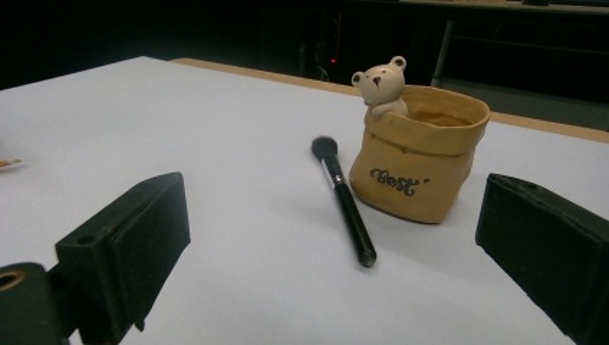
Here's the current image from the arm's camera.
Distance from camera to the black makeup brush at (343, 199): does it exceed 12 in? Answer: no
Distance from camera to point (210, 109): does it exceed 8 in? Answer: yes
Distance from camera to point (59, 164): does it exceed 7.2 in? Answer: yes
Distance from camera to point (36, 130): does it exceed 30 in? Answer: no
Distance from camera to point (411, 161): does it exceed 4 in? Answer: yes
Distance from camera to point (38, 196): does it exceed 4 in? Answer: yes
